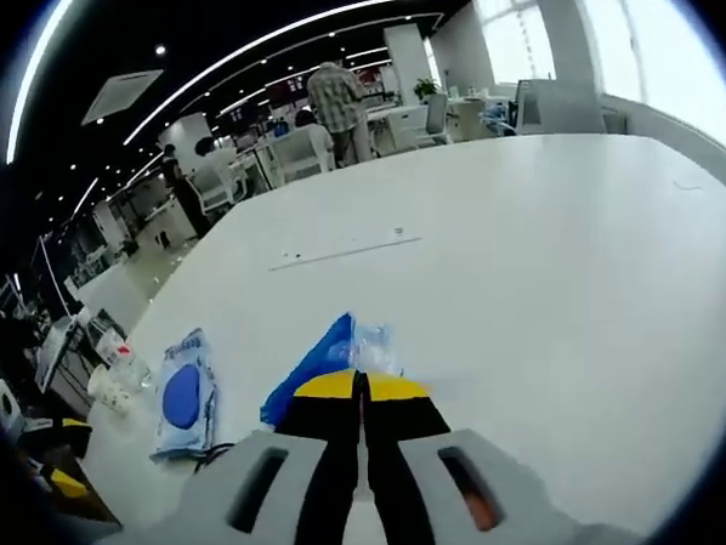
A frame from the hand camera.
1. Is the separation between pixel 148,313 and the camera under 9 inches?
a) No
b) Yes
a) No
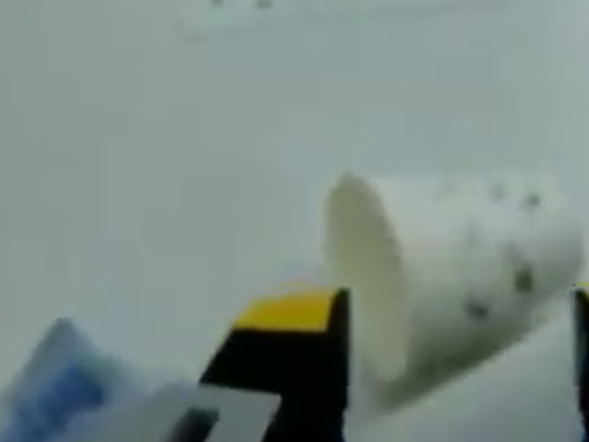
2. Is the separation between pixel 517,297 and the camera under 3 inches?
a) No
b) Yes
a) No
